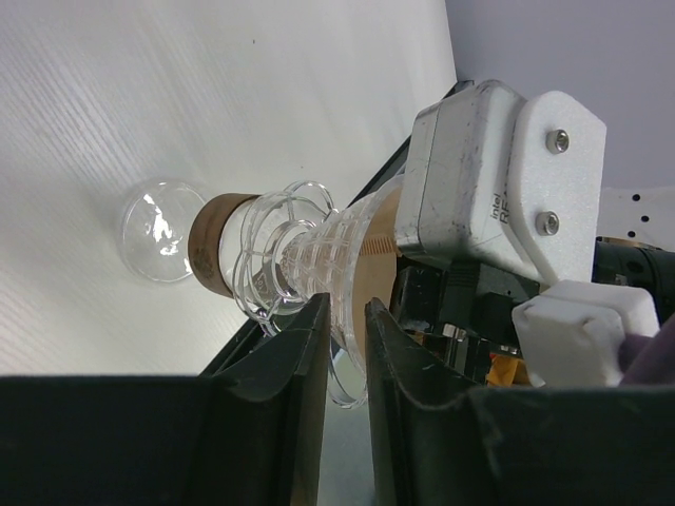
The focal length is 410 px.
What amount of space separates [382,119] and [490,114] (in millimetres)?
484

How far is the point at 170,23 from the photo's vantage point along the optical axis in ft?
0.99

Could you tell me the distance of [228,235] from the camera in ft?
0.78

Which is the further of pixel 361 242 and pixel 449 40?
pixel 449 40

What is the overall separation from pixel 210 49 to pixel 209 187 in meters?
0.11

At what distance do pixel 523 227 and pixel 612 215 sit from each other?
39.4cm

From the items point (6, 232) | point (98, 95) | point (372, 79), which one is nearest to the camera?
point (6, 232)

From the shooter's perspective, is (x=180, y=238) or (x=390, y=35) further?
(x=390, y=35)

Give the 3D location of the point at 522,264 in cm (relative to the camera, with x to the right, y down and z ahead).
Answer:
(4.2, 0.2, 9.6)

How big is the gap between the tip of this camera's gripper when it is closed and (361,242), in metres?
0.03

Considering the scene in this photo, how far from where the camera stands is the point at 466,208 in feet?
0.29

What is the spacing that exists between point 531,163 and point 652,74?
715 millimetres

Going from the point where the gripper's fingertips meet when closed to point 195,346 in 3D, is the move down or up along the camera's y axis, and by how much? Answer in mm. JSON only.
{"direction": "down", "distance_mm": 63}

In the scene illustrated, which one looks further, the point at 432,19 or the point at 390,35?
the point at 432,19

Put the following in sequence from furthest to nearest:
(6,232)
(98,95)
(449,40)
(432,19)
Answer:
(449,40) → (432,19) → (98,95) → (6,232)

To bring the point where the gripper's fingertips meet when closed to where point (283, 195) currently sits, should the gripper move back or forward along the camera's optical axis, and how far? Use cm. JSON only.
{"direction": "forward", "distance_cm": 8.9}

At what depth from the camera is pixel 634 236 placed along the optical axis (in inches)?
15.61

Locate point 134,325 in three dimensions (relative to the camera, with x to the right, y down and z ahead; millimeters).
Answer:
(-160, 55, 314)

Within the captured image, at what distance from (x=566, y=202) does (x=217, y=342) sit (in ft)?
1.13

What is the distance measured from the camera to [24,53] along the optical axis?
0.24 meters

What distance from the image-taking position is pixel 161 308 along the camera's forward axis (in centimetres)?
33.1

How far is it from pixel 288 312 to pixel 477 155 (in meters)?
0.16

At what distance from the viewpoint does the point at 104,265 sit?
0.29 meters

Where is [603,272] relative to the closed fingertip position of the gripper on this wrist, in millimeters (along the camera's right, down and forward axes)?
(97, -12, 4)

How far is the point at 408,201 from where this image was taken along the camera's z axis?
105mm

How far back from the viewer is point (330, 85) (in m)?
0.46

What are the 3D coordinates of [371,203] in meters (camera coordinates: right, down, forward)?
(0.013, -0.023, 0.188)
